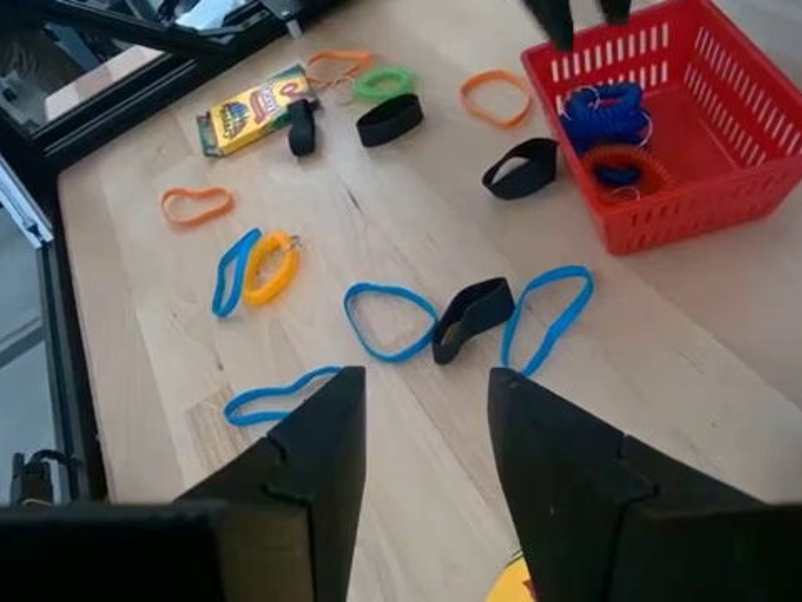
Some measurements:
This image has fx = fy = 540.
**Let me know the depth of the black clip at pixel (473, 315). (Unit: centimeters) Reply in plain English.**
The camera sees the black clip at pixel (473, 315) at a depth of 30.2 cm.

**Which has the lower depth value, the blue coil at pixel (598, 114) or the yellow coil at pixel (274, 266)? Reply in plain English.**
Of the blue coil at pixel (598, 114) and the yellow coil at pixel (274, 266), the one in front from the camera's view is the blue coil.

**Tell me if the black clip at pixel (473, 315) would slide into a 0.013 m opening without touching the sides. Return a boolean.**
False

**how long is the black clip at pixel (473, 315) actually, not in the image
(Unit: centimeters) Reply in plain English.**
The overall length of the black clip at pixel (473, 315) works out to 5.3 cm.

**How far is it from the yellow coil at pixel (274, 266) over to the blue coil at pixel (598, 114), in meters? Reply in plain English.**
The distance separating the yellow coil at pixel (274, 266) and the blue coil at pixel (598, 114) is roughly 0.237 m.

